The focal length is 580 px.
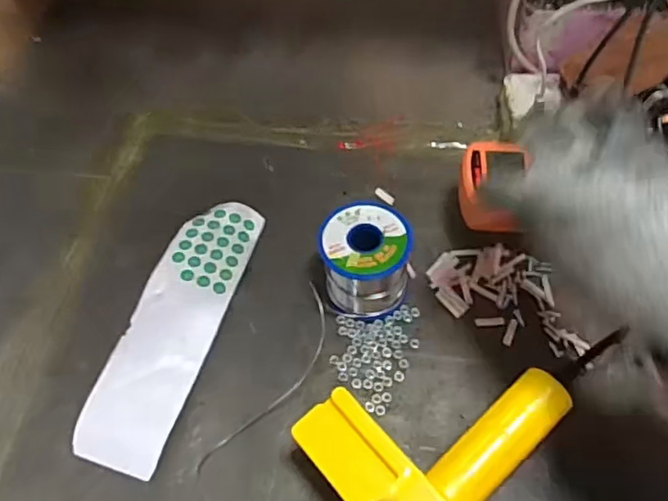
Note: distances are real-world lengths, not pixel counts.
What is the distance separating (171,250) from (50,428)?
150 millimetres

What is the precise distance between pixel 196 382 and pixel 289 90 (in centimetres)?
32.3

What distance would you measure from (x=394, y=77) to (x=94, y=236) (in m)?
0.33

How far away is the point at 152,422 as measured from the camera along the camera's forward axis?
39.6cm

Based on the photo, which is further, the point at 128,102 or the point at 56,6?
the point at 56,6

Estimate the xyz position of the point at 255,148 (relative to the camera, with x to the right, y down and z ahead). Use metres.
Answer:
(-0.073, -0.096, 0.551)

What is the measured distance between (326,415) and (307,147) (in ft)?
0.93

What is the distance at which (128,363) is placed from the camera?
0.41 metres

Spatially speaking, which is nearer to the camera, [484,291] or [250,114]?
[484,291]

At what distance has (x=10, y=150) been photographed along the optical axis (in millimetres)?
573

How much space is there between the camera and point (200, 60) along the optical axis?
623mm

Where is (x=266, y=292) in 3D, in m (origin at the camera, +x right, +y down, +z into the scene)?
(-0.053, 0.033, 0.460)

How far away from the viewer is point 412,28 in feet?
2.10

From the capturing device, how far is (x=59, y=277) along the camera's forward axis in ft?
1.58

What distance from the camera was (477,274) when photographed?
454mm

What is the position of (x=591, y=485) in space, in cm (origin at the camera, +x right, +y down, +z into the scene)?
(16.2, 14.8, 36.3)

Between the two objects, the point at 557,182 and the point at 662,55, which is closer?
the point at 557,182

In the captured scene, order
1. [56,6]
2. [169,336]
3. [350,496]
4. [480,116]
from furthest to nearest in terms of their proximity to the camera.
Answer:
[56,6]
[480,116]
[169,336]
[350,496]

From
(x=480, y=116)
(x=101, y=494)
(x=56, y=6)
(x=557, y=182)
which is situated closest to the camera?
(x=557, y=182)

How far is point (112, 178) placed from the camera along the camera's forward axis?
1.772ft

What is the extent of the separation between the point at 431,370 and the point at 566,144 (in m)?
0.18

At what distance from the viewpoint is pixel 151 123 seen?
1.891 ft

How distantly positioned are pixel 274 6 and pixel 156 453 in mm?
507
